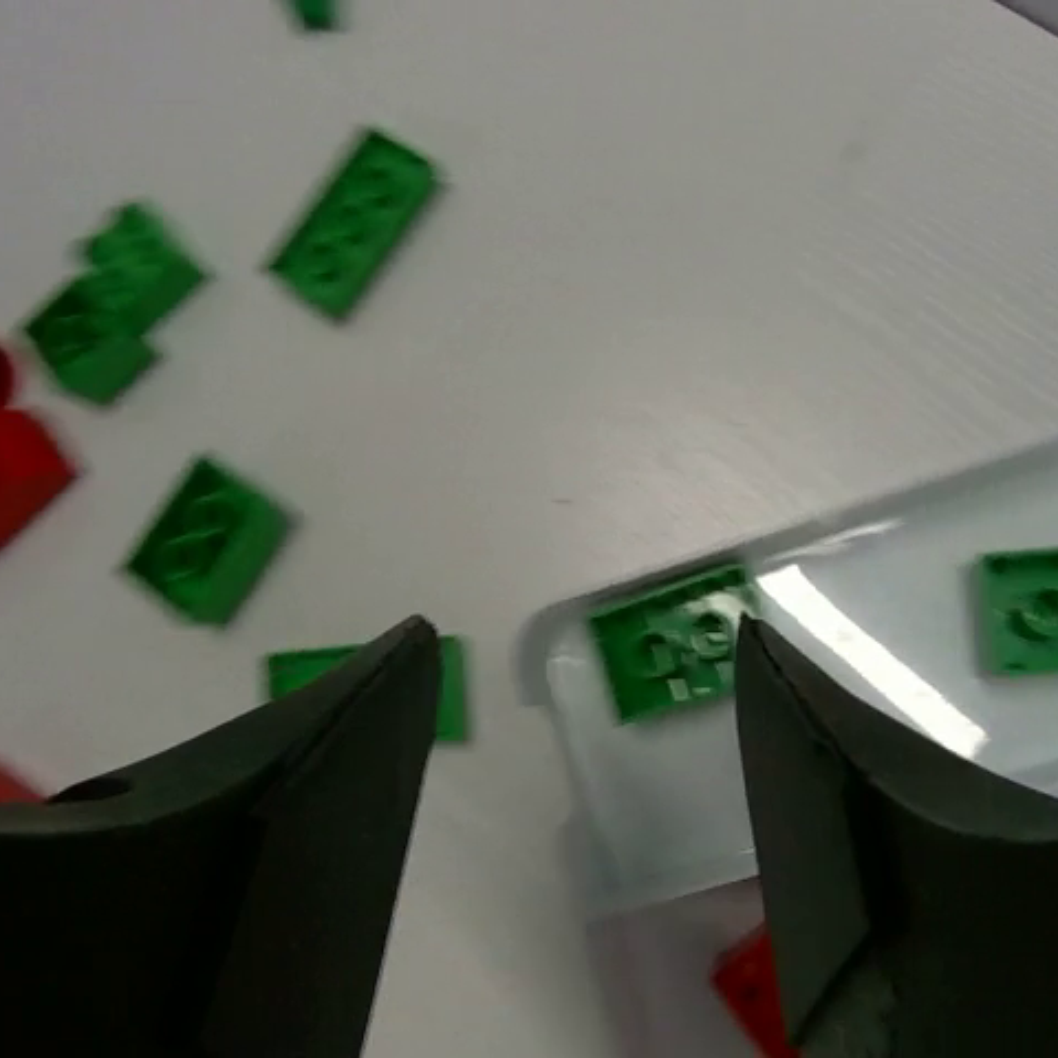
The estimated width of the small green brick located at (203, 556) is 4 centimeters.
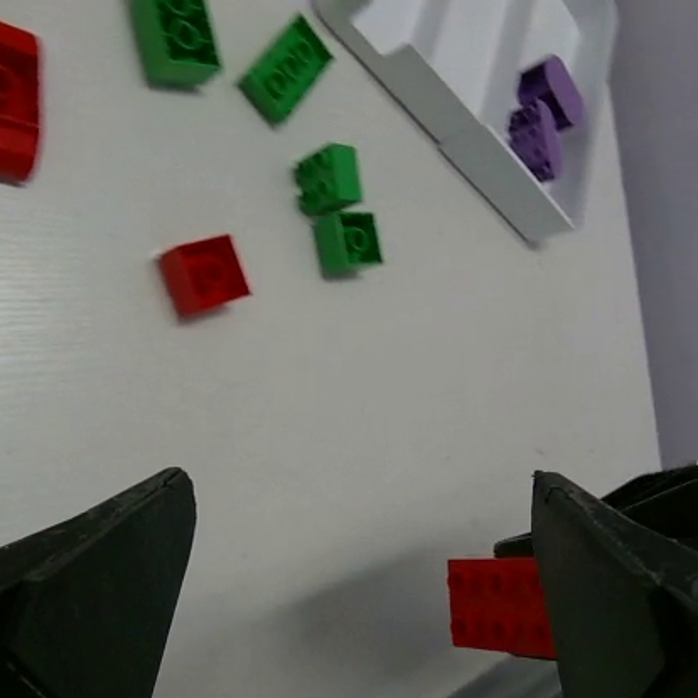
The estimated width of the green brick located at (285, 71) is 3 centimeters.
